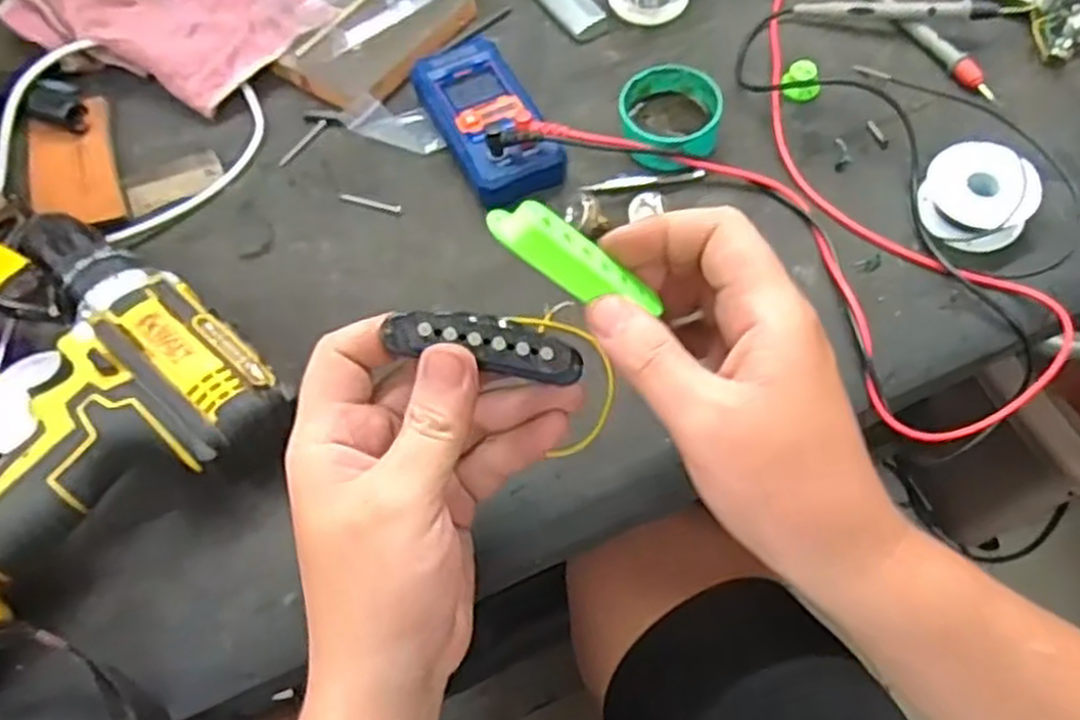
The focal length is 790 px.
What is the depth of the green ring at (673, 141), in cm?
48.2
